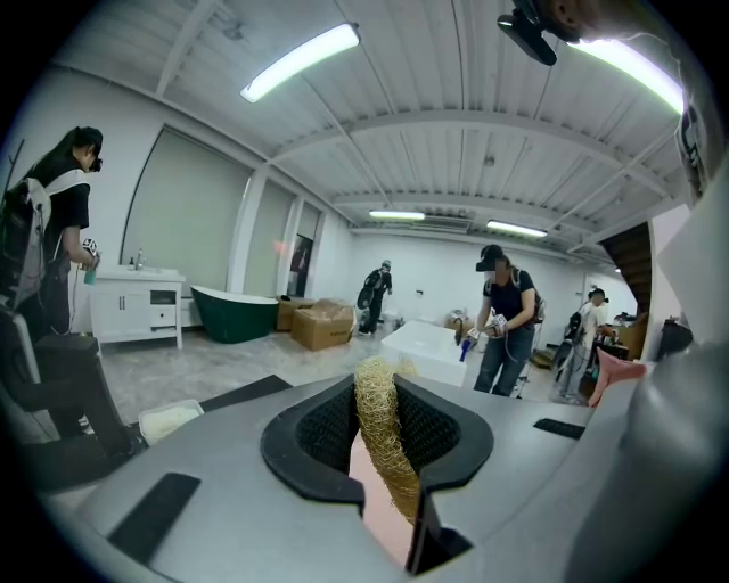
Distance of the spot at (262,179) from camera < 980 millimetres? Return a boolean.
false

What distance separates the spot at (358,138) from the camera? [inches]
Estimated at 72.5 inches.

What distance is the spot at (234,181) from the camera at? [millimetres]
Approximately 1955 millimetres.

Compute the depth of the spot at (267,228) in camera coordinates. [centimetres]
It's 272.3 centimetres away.

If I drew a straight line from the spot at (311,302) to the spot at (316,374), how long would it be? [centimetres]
Approximately 153.3 centimetres.

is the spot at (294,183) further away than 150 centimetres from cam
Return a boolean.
true

